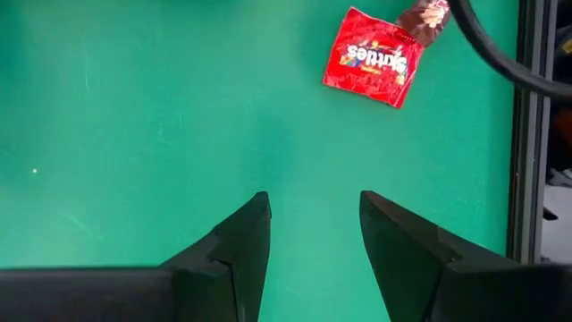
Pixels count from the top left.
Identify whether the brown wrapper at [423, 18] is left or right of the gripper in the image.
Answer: Right.
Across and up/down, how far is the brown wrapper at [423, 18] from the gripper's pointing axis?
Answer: 11.5 cm right, 8.4 cm up.
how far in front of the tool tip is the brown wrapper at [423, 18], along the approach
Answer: 19.5 cm.
